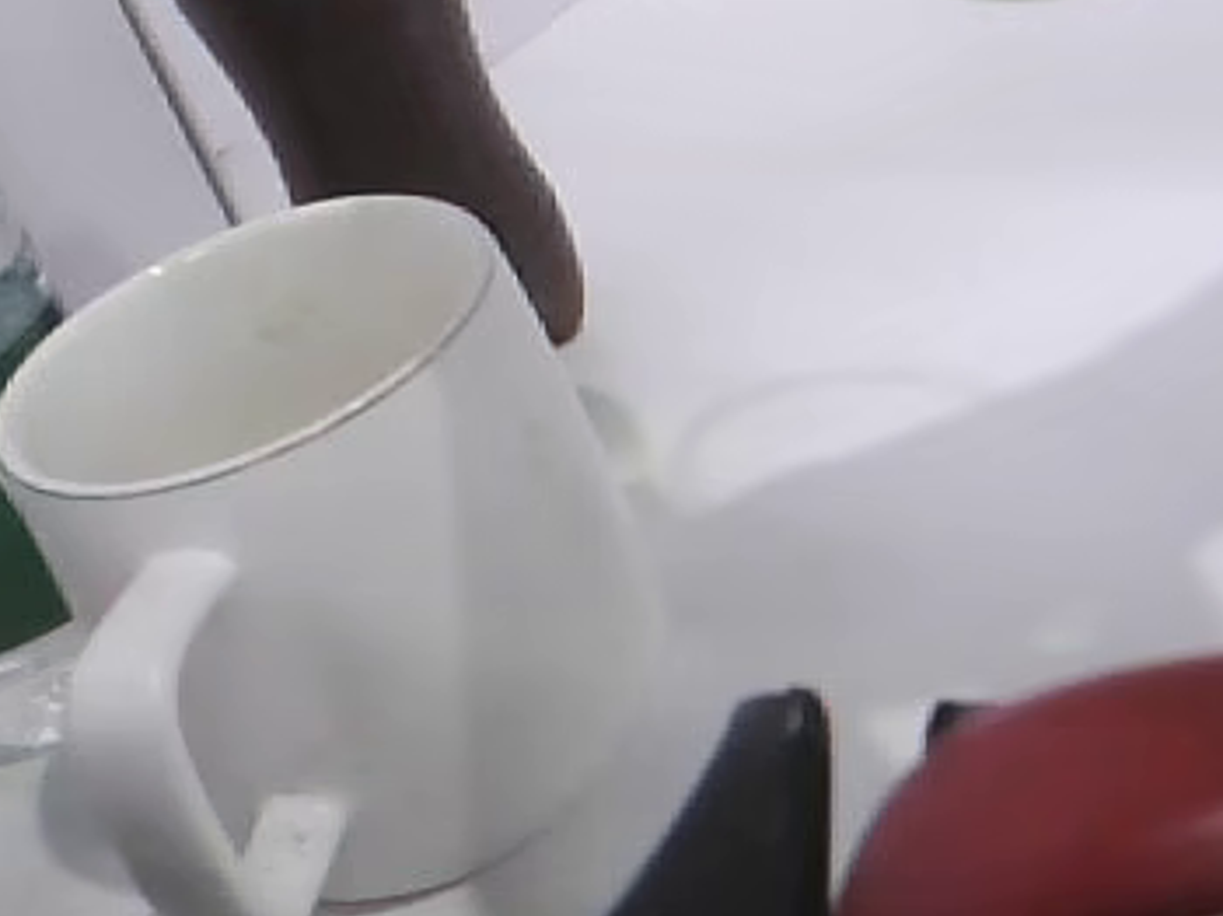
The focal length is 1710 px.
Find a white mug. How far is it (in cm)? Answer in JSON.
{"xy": [323, 505], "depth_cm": 24.8}
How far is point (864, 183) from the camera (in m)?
0.457
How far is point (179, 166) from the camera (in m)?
0.494
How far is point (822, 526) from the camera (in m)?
0.339
